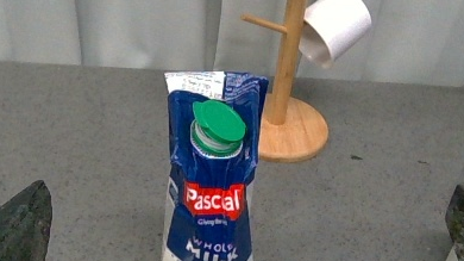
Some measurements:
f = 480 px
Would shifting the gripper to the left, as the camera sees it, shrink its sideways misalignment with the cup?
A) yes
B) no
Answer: B
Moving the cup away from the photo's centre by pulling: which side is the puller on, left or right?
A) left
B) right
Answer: B
